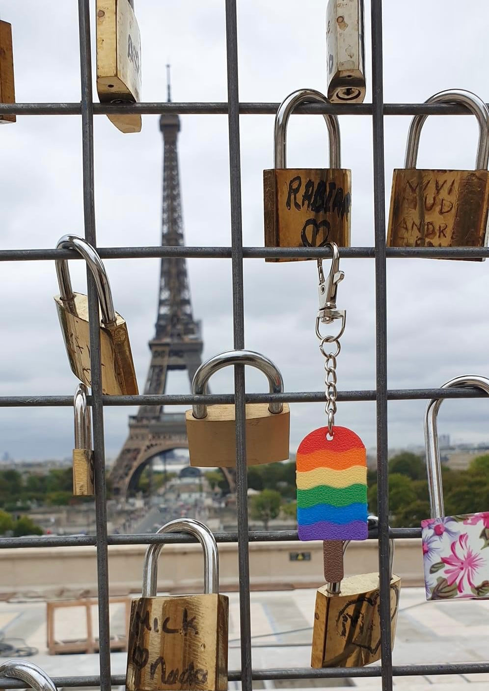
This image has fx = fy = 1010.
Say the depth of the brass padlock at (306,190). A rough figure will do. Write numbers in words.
thirty-five centimetres
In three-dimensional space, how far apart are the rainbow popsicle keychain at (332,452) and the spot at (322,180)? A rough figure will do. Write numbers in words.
ten centimetres
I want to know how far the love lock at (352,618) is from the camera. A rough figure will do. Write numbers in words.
thirty-six centimetres
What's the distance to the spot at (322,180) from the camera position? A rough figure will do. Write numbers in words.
thirty-five centimetres
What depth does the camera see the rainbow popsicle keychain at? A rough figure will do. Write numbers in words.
thirty-five centimetres
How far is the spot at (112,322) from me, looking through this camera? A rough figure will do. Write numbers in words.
thirty-six centimetres
